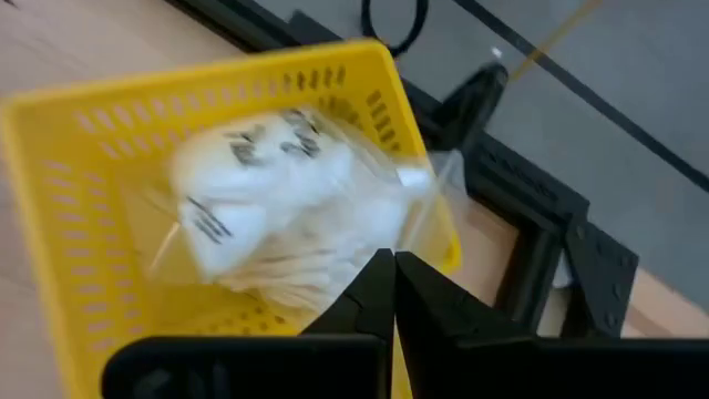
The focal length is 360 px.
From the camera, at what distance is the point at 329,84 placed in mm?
170

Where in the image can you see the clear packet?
(290, 205)

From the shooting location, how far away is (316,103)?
0.587 feet

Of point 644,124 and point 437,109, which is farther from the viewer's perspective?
point 644,124

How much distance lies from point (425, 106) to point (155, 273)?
0.175 m

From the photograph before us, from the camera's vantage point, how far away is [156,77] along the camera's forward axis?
5.28 inches

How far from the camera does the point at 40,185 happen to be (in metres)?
0.121

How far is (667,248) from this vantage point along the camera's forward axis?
1.443 metres

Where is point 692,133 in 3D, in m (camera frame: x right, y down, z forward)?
(1.539, -0.310, 1.621)

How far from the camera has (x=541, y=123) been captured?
137.1 cm

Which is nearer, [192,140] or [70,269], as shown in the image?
[70,269]

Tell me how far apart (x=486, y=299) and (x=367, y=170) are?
12.7 centimetres

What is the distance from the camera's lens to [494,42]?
1.370m

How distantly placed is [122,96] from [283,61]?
6.2 centimetres

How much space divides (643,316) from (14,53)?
0.404 m

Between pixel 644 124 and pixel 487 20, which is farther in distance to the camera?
pixel 644 124

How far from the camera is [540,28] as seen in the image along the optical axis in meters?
1.465

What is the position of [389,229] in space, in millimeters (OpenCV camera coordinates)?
(14, 12, 151)
